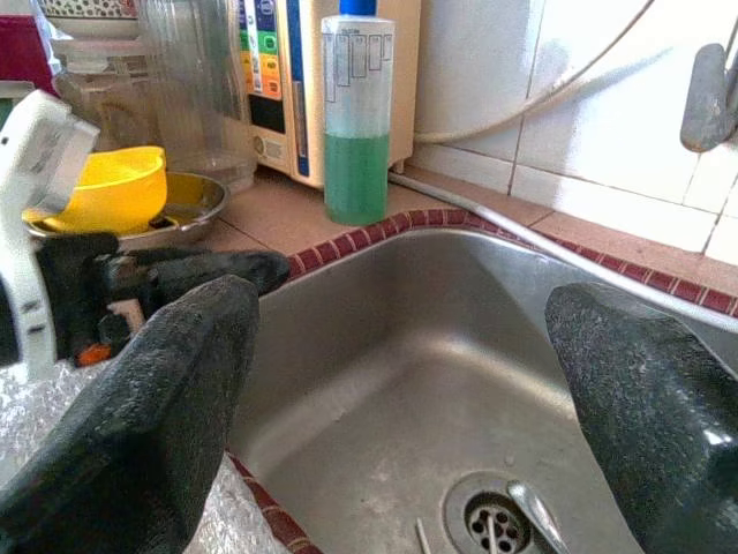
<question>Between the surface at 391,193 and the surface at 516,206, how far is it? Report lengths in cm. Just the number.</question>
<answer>13.0</answer>
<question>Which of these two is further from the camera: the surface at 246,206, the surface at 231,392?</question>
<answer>surface at 246,206</answer>
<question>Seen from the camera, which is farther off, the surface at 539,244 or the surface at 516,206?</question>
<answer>surface at 516,206</answer>
